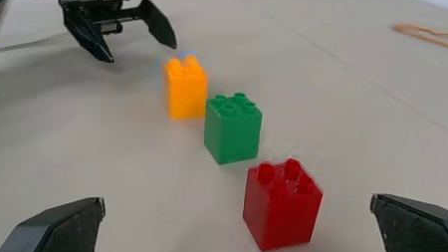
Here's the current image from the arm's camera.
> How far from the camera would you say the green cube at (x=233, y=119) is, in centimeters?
26.6 cm
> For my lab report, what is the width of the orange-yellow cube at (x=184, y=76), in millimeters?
34 mm
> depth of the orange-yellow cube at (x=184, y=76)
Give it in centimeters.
31.5 cm
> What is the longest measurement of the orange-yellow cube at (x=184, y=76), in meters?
0.049 m
